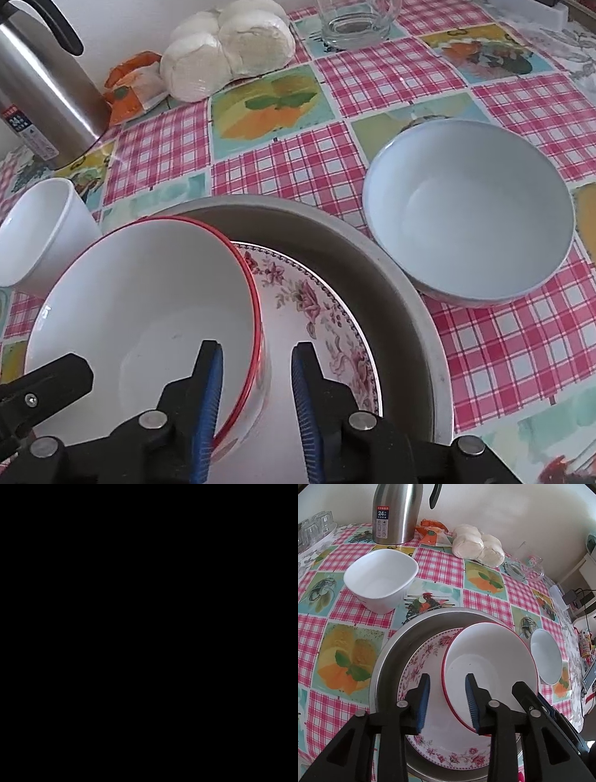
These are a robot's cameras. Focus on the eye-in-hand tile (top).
Question: Q: distance between the surface at (237,101) and the red-rimmed white bowl located at (152,307)? Measure in cm. Answer in JSON.
Answer: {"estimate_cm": 25.0}

Question: Given the red-rimmed white bowl located at (152,307) and the steel thermos jug located at (34,77), return the one closer to the camera. Answer in JSON.
Answer: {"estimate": "red-rimmed white bowl"}

Question: Where along the depth axis is the pale round bowl located at (471,210), counting from the camera? Measure in cm. Answer in JSON.
Answer: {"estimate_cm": 19.0}

Question: I need to know which of the steel basin located at (399,289) and the floral bowl located at (305,312) is farther from the camera. Answer in JSON.
Answer: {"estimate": "floral bowl"}

Question: The steel basin located at (399,289) and the surface at (471,336): distance? Measure in cm. Answer in JSON.
Answer: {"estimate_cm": 7.3}

Question: camera to the surface at (63,372) distance pls
Measure in cm. Answer in JSON.
Answer: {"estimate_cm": 11.3}

Question: How far is it from the steel thermos jug located at (34,77) over to the surface at (89,97)? Measure in cm. Answer in JSON.
Answer: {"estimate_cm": 8.6}

Question: Is the surface at (89,97) nearer the camera than the surface at (471,336) is? Answer in JSON.
Answer: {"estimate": false}

